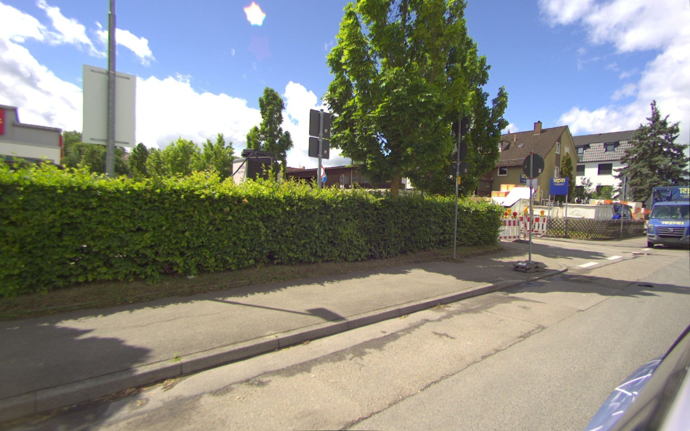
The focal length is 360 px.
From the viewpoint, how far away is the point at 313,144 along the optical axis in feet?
27.0

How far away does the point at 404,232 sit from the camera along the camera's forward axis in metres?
9.50

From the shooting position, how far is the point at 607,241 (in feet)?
60.2

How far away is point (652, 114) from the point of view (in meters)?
36.2

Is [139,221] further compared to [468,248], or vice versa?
[468,248]

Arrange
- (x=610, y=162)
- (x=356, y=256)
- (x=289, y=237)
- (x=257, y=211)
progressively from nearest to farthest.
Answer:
1. (x=257, y=211)
2. (x=289, y=237)
3. (x=356, y=256)
4. (x=610, y=162)

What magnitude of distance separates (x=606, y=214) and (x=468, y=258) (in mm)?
17877

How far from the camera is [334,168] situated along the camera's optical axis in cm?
4055

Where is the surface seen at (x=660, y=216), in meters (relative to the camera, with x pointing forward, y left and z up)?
(17.58, -15.77, -0.25)

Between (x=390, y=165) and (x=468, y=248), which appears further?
(x=468, y=248)

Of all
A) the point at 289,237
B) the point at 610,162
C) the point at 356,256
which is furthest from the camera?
the point at 610,162

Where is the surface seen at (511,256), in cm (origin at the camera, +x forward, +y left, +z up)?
(1120, -536, -136)

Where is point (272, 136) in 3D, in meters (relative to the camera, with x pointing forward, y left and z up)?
(27.28, 5.17, 5.53)

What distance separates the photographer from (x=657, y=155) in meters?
34.9

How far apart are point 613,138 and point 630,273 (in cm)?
4870

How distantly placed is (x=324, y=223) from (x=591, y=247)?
13514mm

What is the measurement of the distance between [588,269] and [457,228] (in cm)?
353

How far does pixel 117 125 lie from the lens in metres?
6.02

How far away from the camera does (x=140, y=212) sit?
5380 millimetres

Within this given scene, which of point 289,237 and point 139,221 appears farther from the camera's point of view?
point 289,237

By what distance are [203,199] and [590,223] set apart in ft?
68.6

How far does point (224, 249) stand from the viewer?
632cm

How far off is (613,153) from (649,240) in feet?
110
